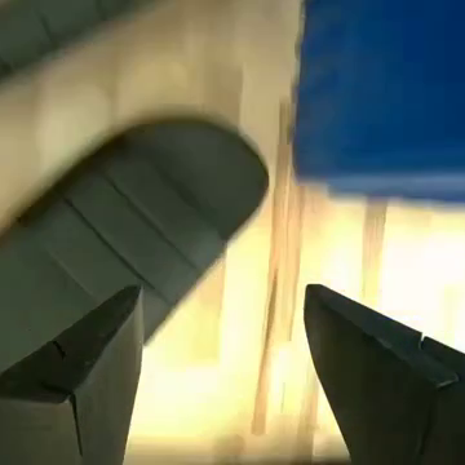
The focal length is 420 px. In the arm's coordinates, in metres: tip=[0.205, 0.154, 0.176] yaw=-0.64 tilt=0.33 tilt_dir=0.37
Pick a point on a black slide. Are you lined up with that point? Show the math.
Black slide: pixel (134, 224)
Where the gripper would land: (170, 242)
Error right in the picture ≈ -0.020 m
Error up in the picture ≈ 0.010 m
Picture right, in the arm's axes = (cos(yaw), sin(yaw)) = (cos(-0.64), sin(-0.64)) = (0.802, -0.597)
Picture up, in the arm's axes = (-sin(yaw), cos(yaw)) = (0.597, 0.802)
Move = error right × picture right + error up × picture up = -0.020 × (0.802, -0.597) + 0.010 × (0.597, 0.802) = (-0.010, 0.020) m
Goal = tip + move = (0.205, 0.154) + (-0.010, 0.020) = (0.195, 0.174) m
Distance to move = √((-0.010)² + 0.020²) = 0.022 m
Lined up (within 0.02 m)? 0.022 ≥ 0.02, so no
